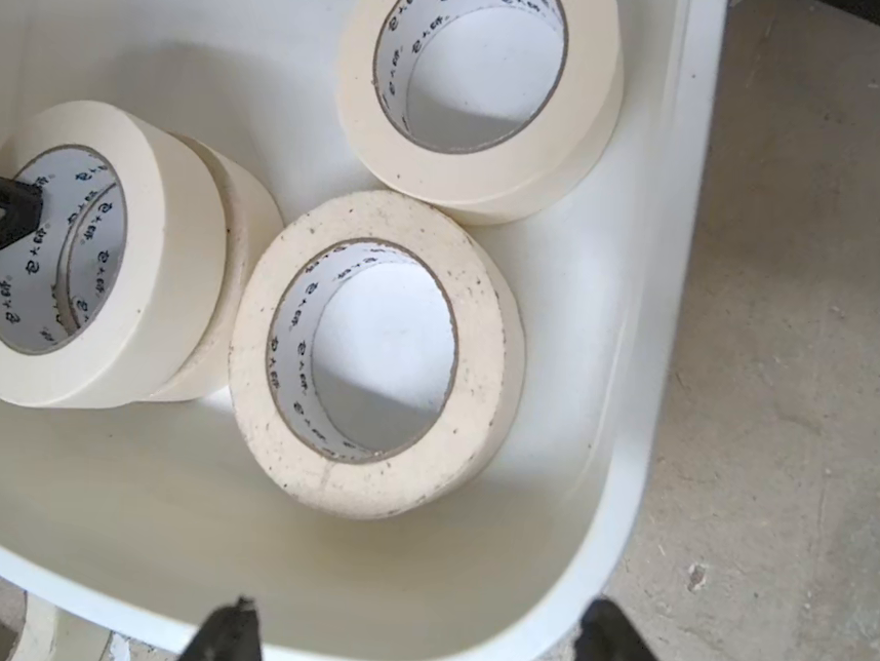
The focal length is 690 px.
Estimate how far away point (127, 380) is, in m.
0.275
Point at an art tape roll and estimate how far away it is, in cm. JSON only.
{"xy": [477, 119], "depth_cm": 31.0}
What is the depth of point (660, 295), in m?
0.183
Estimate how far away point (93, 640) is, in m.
0.317
